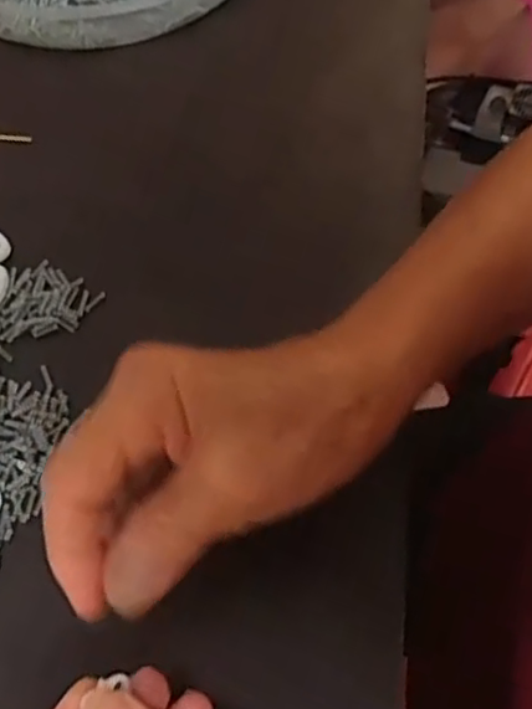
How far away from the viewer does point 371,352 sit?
24.2 cm

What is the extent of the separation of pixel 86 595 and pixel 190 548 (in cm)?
3.6

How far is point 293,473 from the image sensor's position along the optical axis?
0.222 m

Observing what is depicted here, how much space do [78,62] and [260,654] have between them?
327 mm

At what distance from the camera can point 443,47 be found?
1.675 m

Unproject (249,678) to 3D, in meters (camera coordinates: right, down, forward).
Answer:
(-0.008, 0.114, 0.273)

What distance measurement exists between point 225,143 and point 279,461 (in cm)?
26.0

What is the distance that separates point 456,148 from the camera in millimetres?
789

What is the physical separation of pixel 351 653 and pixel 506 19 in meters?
1.611

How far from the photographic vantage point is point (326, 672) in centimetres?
27.5

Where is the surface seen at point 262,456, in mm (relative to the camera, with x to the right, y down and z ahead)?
(-2, 29, 219)

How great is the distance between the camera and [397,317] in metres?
0.257

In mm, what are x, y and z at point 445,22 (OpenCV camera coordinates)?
(357, -683, 1618)

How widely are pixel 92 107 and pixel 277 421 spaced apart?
27.8 cm

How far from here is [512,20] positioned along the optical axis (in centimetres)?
161.7

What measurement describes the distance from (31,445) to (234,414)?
12.3 cm

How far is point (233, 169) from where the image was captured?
43.8 centimetres

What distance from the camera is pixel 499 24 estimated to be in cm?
162.6
